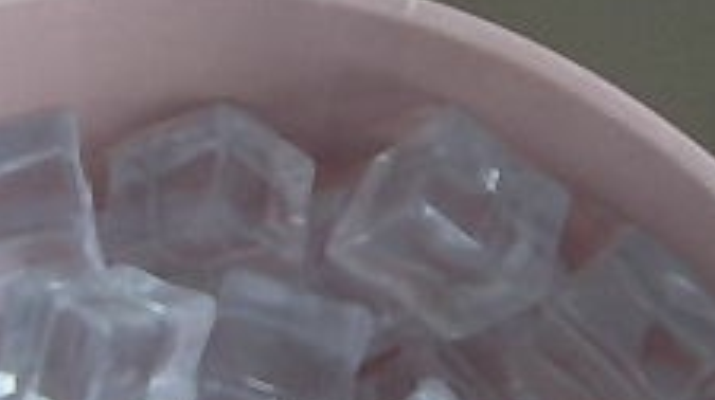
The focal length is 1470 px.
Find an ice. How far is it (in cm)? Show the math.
Pixel: (452, 230)
Edges: (367, 168), (547, 288)
Size in pixels = sqrt((547 - 367)**2 + (288 - 168)**2) = 216 px
True size ~ 3.0 cm
Distance from the camera = focal length * true size / size in pixels = 1470 * 3.0 / 216 = 20.4 cm
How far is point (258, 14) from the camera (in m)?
0.184
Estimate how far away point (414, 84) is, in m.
0.195
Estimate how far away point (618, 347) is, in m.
0.199
